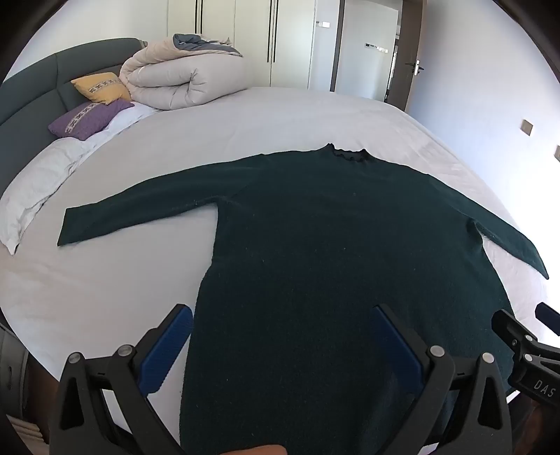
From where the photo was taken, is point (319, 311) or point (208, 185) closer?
point (319, 311)

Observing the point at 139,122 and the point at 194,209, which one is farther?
the point at 139,122

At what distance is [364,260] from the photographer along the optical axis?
0.24m

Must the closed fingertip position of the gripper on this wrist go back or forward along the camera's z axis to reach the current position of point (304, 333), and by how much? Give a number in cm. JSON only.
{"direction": "forward", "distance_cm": 5.2}

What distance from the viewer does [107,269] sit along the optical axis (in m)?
0.25

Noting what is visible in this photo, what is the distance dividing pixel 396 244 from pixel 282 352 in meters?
0.20

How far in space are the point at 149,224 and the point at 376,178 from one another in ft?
1.36

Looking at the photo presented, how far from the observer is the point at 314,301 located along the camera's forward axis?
0.21 m

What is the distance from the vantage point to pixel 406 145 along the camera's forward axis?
55.0 centimetres

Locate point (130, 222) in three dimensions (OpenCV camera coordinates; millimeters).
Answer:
(-247, -28, 295)

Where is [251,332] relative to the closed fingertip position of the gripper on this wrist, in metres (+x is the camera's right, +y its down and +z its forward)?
(-0.024, 0.051, 0.052)

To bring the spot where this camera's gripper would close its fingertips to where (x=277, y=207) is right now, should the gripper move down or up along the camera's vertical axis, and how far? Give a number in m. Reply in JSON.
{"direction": "up", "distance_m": 0.080}

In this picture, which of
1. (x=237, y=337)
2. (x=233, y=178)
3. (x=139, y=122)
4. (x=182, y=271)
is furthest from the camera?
(x=139, y=122)

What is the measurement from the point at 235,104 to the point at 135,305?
935 mm

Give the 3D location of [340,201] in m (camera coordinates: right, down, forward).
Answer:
(0.095, -0.058, 0.314)

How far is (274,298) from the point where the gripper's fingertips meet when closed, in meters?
0.08

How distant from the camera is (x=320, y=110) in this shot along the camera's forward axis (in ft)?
2.45

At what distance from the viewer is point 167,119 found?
74.5 cm

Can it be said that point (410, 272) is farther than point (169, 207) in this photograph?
No

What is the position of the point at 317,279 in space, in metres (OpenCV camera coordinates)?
(0.042, 0.042, 0.223)

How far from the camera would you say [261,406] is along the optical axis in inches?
5.28

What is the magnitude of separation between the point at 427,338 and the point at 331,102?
105.8cm

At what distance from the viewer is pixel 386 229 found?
27.5 centimetres

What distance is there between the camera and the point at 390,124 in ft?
2.24

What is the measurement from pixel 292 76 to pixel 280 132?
2.01m

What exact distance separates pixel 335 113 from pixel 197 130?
0.52 meters

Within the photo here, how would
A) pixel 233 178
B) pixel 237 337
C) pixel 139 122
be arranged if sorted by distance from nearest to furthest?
pixel 237 337
pixel 233 178
pixel 139 122
